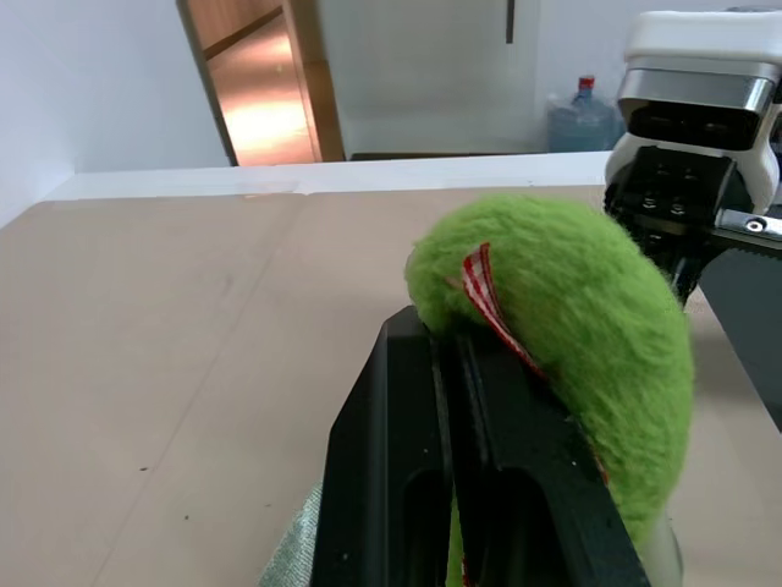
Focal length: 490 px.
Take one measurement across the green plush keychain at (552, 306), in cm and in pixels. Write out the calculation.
Real size ≈ 5.0 cm
Edges: (459, 209), (687, 446)
Size in the image = √((687 - 459)² + (446 - 209)²) = 329 px
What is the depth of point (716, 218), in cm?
17.6
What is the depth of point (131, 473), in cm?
30.5
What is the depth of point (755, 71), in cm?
14.9
